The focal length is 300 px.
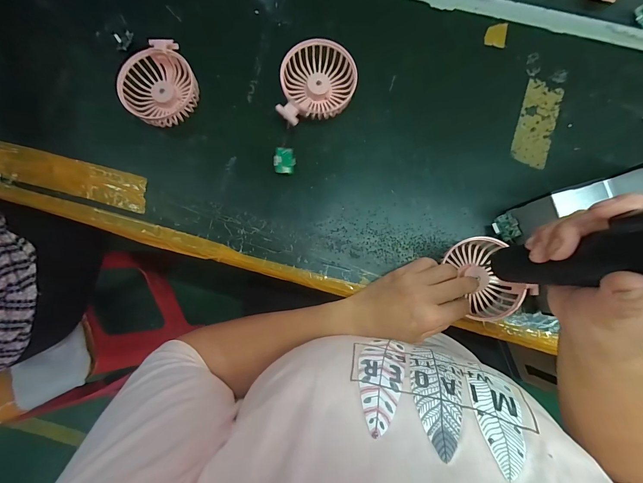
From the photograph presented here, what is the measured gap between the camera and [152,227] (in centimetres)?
36.4

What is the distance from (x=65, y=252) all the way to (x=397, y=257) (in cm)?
56.6

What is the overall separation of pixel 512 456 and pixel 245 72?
468 mm

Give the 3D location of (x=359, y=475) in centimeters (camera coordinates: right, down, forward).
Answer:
(2.4, 14.6, 18.7)

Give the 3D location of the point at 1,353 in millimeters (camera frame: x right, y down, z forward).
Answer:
(-460, 161, 431)

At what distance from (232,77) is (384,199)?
251 millimetres

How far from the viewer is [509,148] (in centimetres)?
37.2

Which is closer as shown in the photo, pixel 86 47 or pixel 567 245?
pixel 567 245

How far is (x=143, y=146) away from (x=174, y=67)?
0.355 feet

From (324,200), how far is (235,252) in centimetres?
12.5

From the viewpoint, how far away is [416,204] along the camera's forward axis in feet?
1.202

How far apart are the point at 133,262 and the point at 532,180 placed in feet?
2.873

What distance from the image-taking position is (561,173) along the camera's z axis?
366 mm

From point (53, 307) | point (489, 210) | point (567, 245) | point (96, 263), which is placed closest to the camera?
point (567, 245)

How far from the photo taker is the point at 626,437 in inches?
9.49

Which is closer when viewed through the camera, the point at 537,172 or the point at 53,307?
the point at 537,172

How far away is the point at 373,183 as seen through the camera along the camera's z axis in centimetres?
37.0

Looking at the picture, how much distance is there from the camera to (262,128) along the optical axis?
381mm

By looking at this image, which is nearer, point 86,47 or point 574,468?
point 574,468

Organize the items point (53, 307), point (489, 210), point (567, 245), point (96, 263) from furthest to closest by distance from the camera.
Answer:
point (96, 263) > point (53, 307) > point (489, 210) > point (567, 245)

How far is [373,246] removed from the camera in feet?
1.187

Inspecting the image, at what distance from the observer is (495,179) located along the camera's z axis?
1.204 feet

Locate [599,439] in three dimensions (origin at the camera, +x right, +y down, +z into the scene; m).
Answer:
(0.233, 0.166, 0.251)
